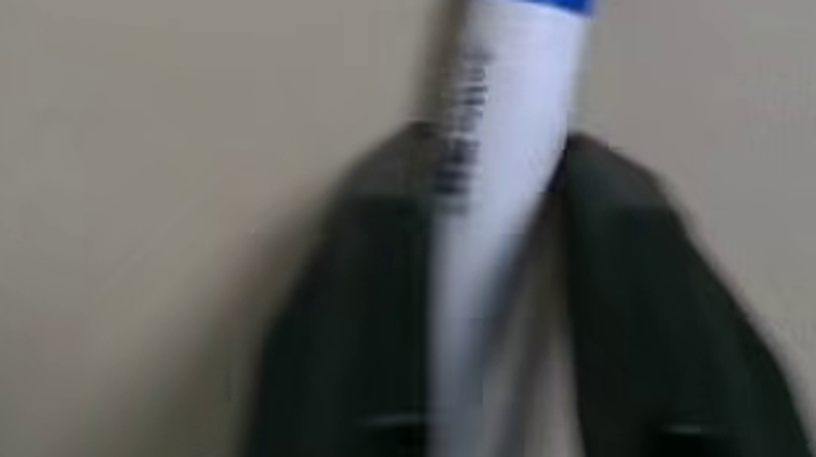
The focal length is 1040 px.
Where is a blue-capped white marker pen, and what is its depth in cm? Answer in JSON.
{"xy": [531, 9], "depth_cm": 12.1}
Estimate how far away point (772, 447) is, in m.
0.083
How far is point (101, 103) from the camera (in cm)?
15.5
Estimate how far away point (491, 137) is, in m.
0.122
